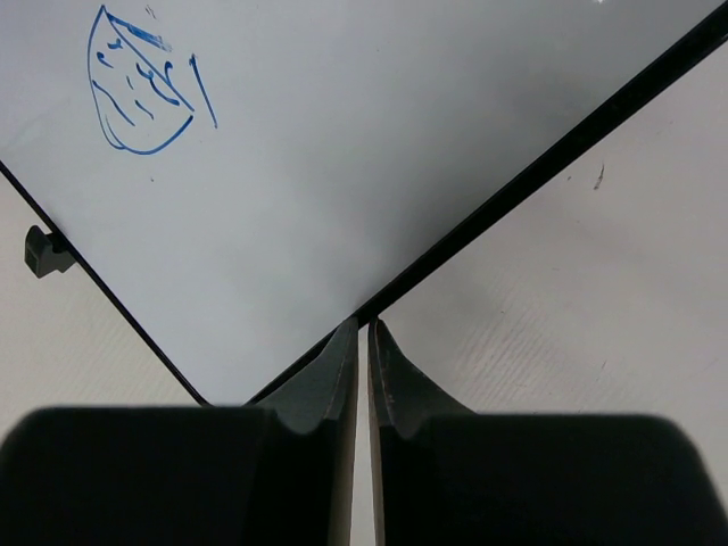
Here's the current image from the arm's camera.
What's the z-distance of the blue doodle at (137, 85) from the camera?
1) 6.1 inches 2) 3.1 inches
1
1.8 inches — is the spot at pixel (567, 108) closer than that to the camera?
1) Yes 2) No
2
What's the range from the camera to the spot at pixel (382, 229)?
1) 0.6 inches 2) 5.2 inches 3) 2.6 inches 4) 1.3 inches
2
Let me know the depth of the spot at pixel (705, 200).
1) 4.7 inches 2) 8.6 inches 3) 29.1 inches 4) 15.8 inches
2
I'd like the distance from the camera to the spot at pixel (544, 478).
1) 9.8 inches 2) 1.2 inches 3) 4.8 inches 4) 2.4 inches
2
What's the depth of the spot at pixel (523, 383) in this frame?
1) 23.5 inches 2) 14.6 inches 3) 37.6 inches 4) 9.1 inches
4
Checking: how far is the spot at pixel (689, 215) from my camera right now?
1) 8.6 inches 2) 5.9 inches
1
